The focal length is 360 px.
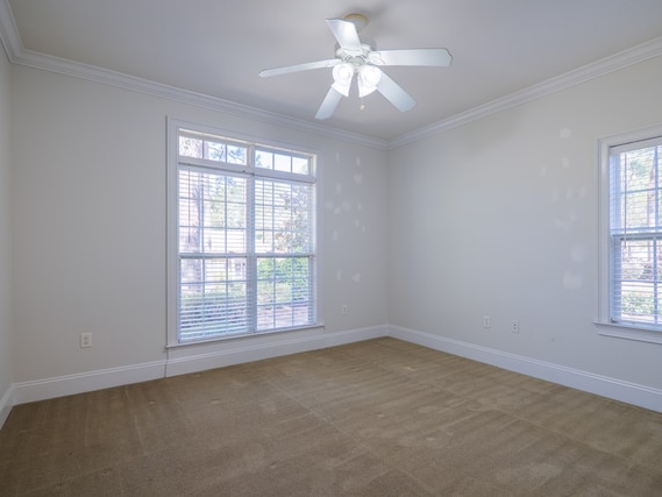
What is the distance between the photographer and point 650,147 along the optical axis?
265 centimetres

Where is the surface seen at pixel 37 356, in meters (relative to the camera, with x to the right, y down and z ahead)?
(-2.26, 0.84, 2.90)

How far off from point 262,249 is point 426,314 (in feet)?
7.00

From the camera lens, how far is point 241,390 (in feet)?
10.1

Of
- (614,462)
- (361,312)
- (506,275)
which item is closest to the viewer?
(614,462)

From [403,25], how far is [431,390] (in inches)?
109

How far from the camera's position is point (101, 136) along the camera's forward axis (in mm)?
3159

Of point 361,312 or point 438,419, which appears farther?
point 361,312

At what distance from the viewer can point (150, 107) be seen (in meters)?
3.38

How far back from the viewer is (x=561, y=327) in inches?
124

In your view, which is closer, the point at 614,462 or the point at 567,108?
the point at 614,462

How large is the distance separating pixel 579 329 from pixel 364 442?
2.12m

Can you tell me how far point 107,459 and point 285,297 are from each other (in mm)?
2298

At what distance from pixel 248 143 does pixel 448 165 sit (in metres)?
2.27

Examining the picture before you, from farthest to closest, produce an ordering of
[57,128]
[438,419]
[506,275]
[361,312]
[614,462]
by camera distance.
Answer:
[361,312] → [506,275] → [57,128] → [438,419] → [614,462]

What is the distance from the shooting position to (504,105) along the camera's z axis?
3561 mm

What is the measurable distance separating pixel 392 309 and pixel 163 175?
10.6ft

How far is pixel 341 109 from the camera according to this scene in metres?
3.90

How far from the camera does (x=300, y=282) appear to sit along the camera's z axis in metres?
4.31

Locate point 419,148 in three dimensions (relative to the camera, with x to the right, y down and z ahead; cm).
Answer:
(112, -126, 456)

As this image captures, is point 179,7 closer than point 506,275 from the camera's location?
Yes

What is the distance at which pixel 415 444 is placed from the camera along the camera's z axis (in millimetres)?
2192

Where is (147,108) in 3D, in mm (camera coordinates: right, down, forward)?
(-1662, -1266, 3365)
